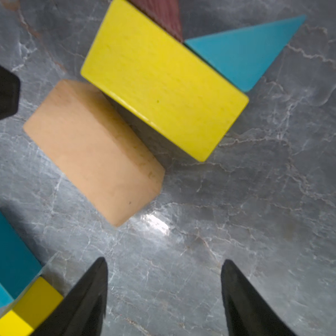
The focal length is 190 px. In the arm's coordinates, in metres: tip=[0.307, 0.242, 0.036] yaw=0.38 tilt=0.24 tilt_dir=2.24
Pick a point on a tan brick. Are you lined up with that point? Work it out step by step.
Tan brick: at (92, 151)
Where the gripper would land: (164, 236)
Offset right in the picture ≈ -0.030 m
Offset up in the picture ≈ 0.056 m
Picture right, in the arm's axes = (cos(yaw), sin(yaw)) = (cos(0.38), sin(0.38)) = (0.929, 0.371)
Picture up, in the arm's axes = (-sin(yaw), cos(yaw)) = (-0.371, 0.929)
Move = offset right × picture right + offset up × picture up = -0.030 × (0.929, 0.371) + 0.056 × (-0.371, 0.929) = (-0.049, 0.041) m
New position = tip + move = (0.307, 0.242) + (-0.049, 0.041) = (0.258, 0.283) m
Length of the move = √((-0.049)² + 0.041²) = 0.064 m
Lined up (within 0.02 m)? 0.064 ≥ 0.02, so no
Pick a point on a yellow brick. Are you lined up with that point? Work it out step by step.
Yellow brick: at (162, 78)
Where the gripper would land: (164, 236)
Offset right in the picture ≈ 0.000 m
Offset up in the picture ≈ 0.084 m
Picture right, in the arm's axes = (cos(yaw), sin(yaw)) = (cos(0.38), sin(0.38)) = (0.929, 0.371)
Picture up, in the arm's axes = (-sin(yaw), cos(yaw)) = (-0.371, 0.929)
Move = offset right × picture right + offset up × picture up = 0.000 × (0.929, 0.371) + 0.084 × (-0.371, 0.929) = (-0.031, 0.078) m
New position = tip + move = (0.307, 0.242) + (-0.031, 0.078) = (0.276, 0.320) m
Length of the move = √((-0.031)² + 0.078²) = 0.084 m
Lined up (within 0.02 m)? 0.084 ≥ 0.02, so no
